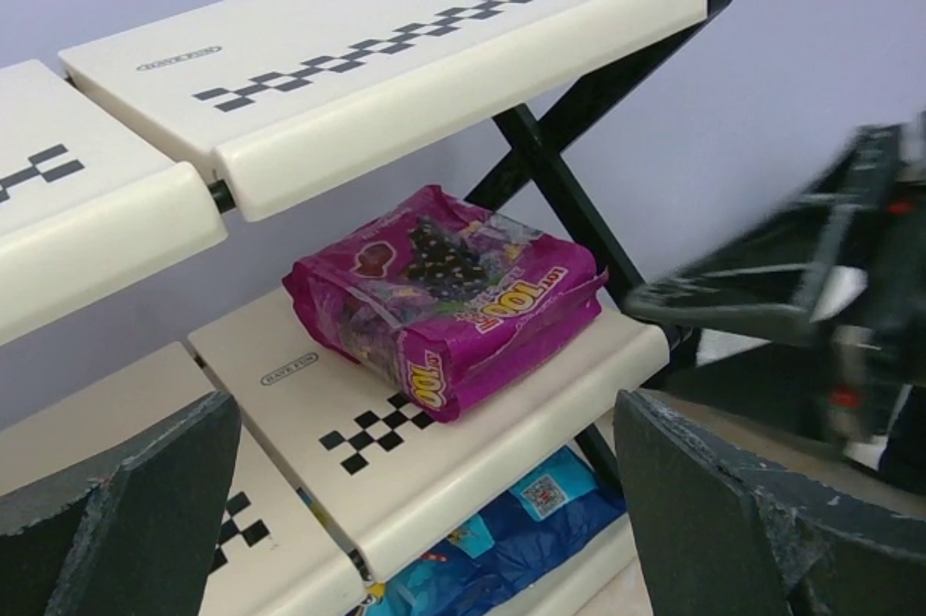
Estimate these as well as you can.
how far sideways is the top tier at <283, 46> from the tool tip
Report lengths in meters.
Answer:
Something like 0.067 meters to the left.
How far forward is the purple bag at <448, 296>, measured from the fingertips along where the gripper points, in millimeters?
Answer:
182 millimeters more.
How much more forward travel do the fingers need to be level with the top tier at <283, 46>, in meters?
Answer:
Looks like 0.217 meters.
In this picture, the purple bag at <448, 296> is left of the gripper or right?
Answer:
The answer is right.
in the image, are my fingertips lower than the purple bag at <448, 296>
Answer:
Yes.
